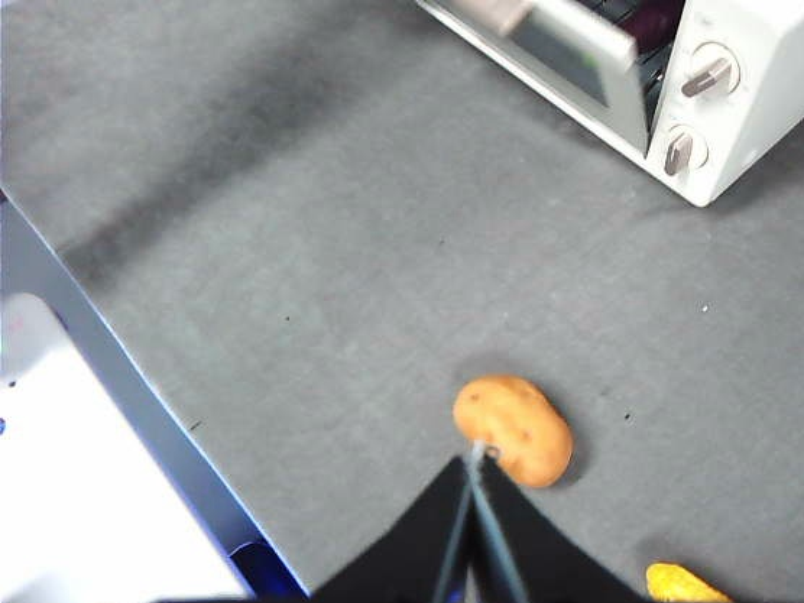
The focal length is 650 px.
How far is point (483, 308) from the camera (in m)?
0.54
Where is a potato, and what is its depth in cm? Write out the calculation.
Position in the image: (514, 430)
Edge pixels: (469, 384), (566, 470)
Span in the image = √((566 - 469)² + (470 - 384)²) = 130 px
Physical span ≈ 9.0 cm
Distance = focal length · physical span / span in the image = 650 · 9.0 / 130 = 45.0 cm
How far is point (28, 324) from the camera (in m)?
0.54
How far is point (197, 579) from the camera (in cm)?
44.9
